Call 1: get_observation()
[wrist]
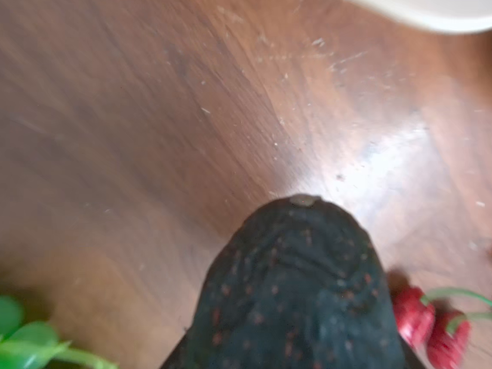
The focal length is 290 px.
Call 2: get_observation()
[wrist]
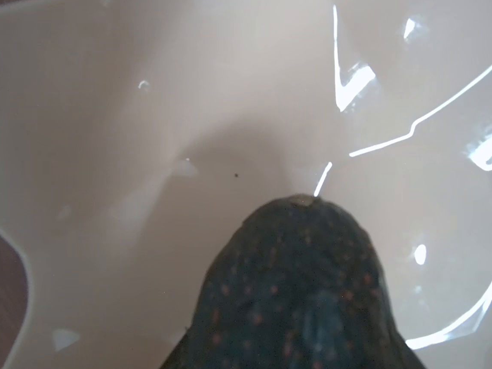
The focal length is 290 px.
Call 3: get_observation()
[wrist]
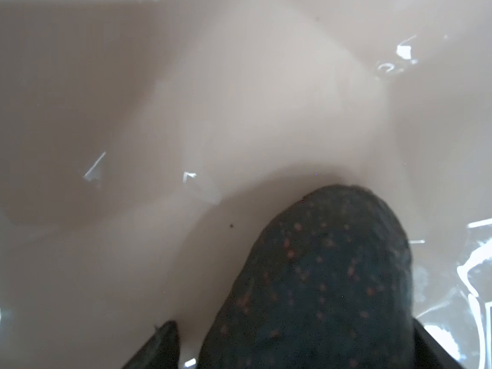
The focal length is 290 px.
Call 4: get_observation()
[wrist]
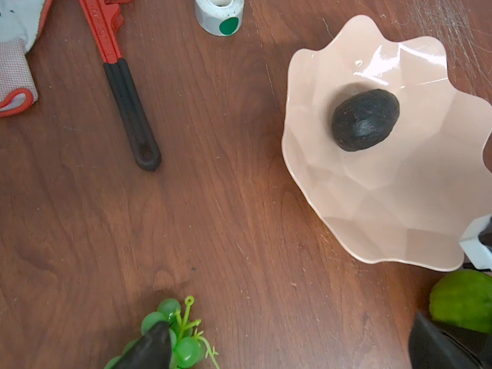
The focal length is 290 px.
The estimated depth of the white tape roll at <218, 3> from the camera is 34 cm.
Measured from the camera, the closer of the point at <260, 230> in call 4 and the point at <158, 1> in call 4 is the point at <260, 230> in call 4.
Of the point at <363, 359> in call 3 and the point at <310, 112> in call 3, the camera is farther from the point at <310, 112> in call 3.
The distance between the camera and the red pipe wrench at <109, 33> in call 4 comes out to 31 cm.
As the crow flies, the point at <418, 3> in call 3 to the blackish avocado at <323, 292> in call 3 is 8 cm.
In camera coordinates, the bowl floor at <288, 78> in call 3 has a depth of 8 cm.
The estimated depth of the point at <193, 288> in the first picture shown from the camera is 16 cm.
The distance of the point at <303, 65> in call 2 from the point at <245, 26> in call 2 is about 2 cm.
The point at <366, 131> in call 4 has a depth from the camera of 29 cm.
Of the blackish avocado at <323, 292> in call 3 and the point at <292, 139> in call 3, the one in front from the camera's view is the blackish avocado at <323, 292> in call 3.
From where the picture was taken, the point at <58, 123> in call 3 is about 8 cm away.
